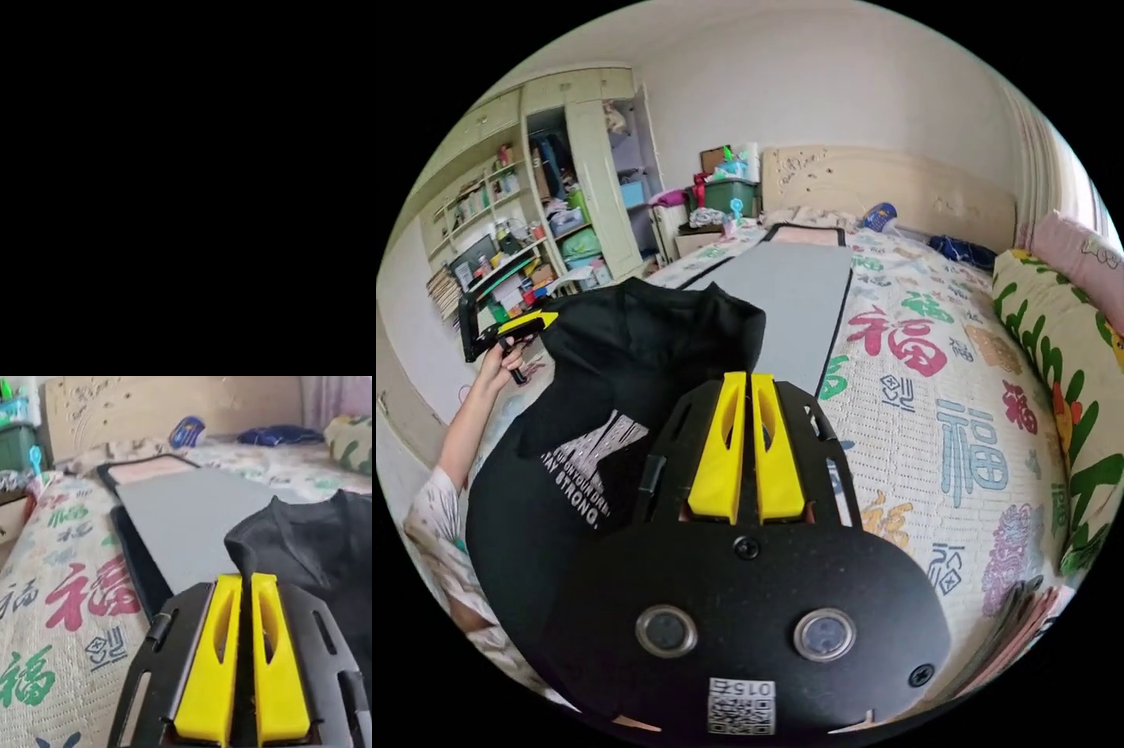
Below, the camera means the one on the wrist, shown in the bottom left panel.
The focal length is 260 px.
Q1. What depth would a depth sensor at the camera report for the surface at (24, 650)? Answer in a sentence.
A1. It's about 0.69 metres away.

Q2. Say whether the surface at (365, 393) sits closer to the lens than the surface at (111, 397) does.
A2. yes

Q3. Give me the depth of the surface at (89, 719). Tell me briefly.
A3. Depth: 0.48 metres.

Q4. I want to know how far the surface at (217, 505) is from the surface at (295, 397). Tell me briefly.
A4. About 3.63 metres.

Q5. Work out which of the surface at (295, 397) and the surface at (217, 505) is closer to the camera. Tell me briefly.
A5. the surface at (217, 505)

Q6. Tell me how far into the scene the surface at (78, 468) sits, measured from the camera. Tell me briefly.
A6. Roughly 2.53 metres.

